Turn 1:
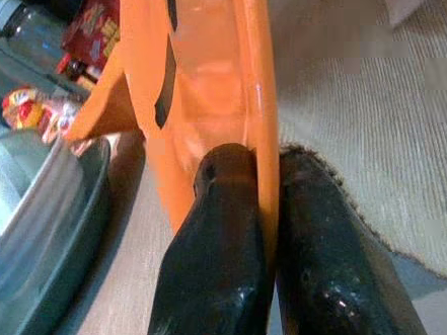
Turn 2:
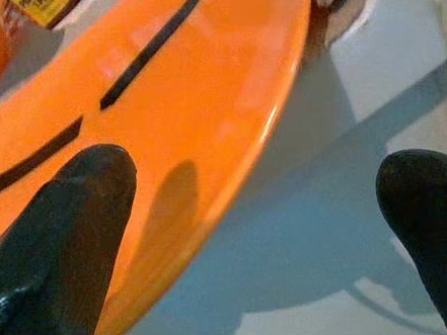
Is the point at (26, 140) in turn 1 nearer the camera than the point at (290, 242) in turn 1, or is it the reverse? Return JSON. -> {"answer": "point at (290, 242) in turn 1"}
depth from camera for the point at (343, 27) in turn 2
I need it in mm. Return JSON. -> {"answer_mm": 122}
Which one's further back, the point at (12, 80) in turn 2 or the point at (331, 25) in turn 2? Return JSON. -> {"answer": "point at (12, 80) in turn 2"}
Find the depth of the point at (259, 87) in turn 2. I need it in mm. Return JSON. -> {"answer_mm": 111}
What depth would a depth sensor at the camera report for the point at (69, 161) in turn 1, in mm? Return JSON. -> {"answer_mm": 323}
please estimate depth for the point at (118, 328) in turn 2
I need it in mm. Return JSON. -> {"answer_mm": 97}
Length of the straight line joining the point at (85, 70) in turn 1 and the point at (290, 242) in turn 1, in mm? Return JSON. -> {"answer_mm": 643}
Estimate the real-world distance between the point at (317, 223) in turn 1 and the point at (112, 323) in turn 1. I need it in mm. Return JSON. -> {"answer_mm": 223}
